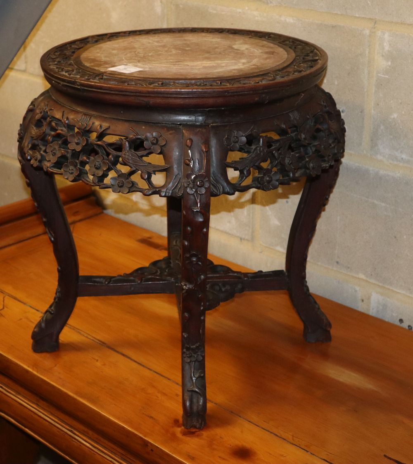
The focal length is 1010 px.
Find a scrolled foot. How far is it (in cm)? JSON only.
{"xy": [45, 343], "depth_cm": 159.3}
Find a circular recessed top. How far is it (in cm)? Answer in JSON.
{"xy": [184, 67], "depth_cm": 135.8}
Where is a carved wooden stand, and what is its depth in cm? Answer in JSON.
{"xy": [188, 177], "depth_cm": 127.9}
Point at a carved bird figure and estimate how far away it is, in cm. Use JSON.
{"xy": [139, 160], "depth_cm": 130.0}
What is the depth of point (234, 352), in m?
1.61
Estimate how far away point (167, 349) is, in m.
1.61
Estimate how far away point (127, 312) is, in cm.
173.6
